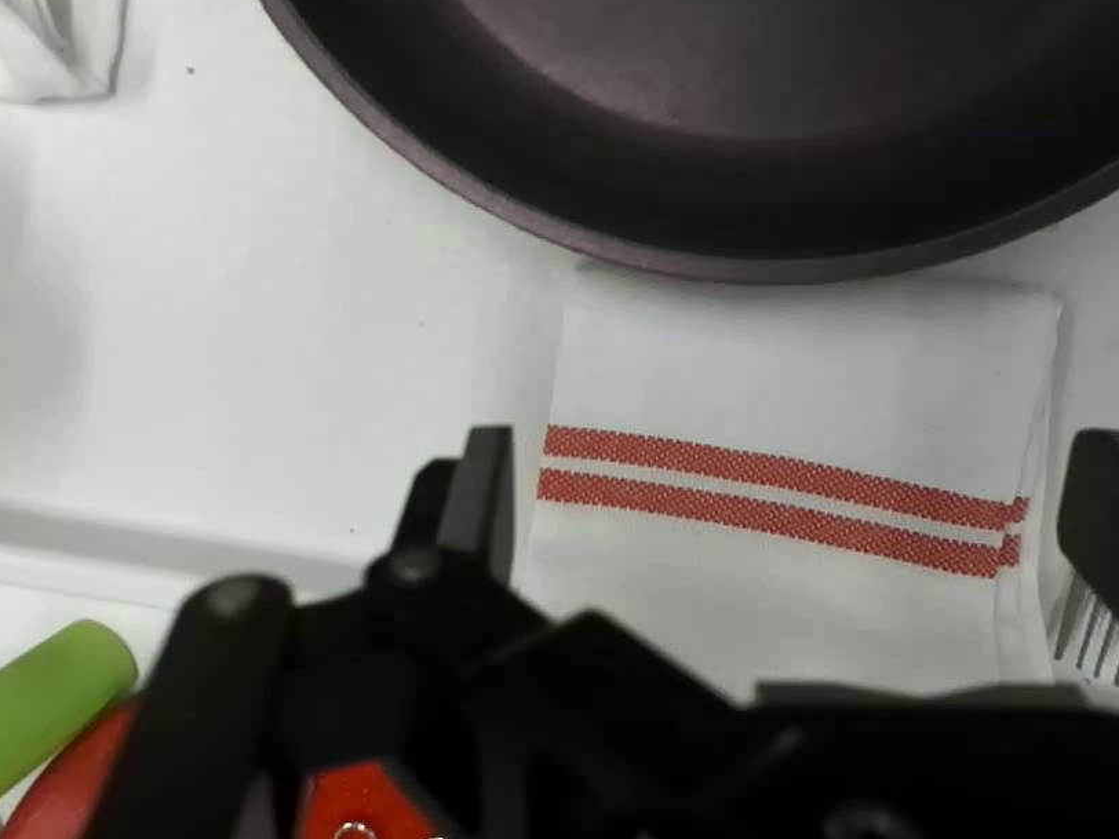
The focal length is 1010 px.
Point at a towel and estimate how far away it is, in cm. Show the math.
Position in the image: (786, 379)
Endpoints: (537, 473), (1038, 495)
Size in the image = √((1038 - 537)² + (495 - 473)²) = 501 px
Actual size ≈ 14.8 cm
Distance from the camera = focal length × actual size / size in the image = 1010 × 14.8 / 501 = 29.8 cm
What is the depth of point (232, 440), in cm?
33.1
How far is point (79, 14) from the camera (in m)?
0.312
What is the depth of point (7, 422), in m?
0.333
